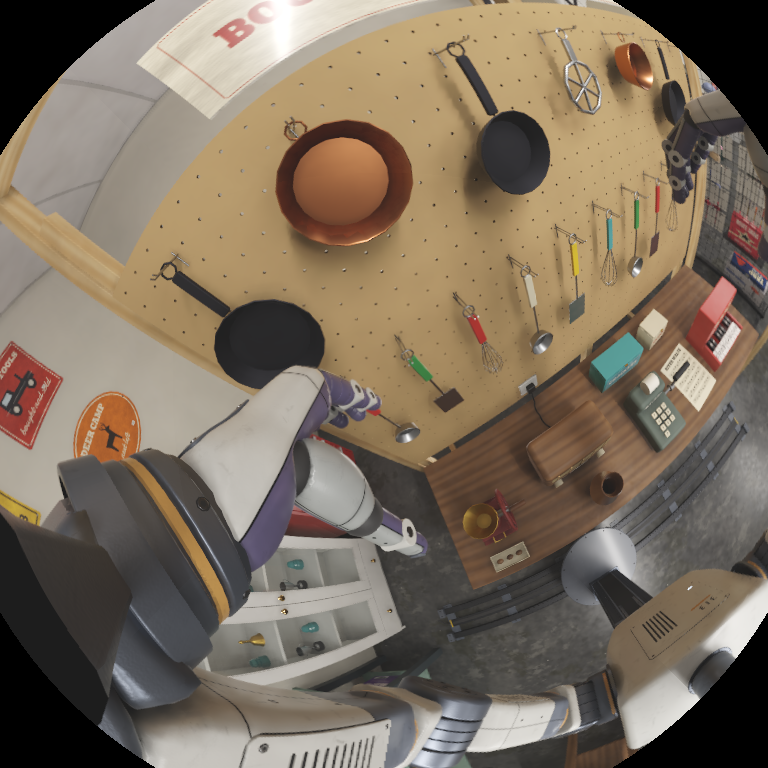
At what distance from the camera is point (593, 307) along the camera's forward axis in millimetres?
734

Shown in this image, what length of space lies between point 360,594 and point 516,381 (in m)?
1.596

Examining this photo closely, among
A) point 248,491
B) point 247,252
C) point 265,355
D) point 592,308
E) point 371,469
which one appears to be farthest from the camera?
point 371,469

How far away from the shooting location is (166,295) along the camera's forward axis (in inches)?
13.88

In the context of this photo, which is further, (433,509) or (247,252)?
(433,509)

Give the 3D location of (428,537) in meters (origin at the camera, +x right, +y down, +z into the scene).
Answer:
(0.327, 1.129, 1.742)

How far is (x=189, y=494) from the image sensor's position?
50 mm

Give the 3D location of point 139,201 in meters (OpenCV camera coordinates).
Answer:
(-1.703, -1.271, 0.994)

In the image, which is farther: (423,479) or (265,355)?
(423,479)

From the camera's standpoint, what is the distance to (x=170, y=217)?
0.876ft

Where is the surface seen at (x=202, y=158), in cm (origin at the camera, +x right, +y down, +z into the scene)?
(-26.2, -32.5, 22.6)

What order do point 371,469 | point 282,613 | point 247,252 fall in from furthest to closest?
point 371,469 → point 282,613 → point 247,252

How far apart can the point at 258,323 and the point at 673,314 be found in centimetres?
164.2

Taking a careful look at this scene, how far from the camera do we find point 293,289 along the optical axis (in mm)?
442

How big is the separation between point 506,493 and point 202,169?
1264 millimetres

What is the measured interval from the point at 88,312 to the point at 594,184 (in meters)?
2.690

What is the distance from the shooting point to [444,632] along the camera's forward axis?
1.290 meters

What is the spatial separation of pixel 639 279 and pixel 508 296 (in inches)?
31.02

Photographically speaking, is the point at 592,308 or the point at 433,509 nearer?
the point at 592,308

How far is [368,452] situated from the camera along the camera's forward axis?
94.44 inches

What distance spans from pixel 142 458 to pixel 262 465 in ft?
0.123

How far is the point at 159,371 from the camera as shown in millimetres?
1491

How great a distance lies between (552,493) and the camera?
0.825 m
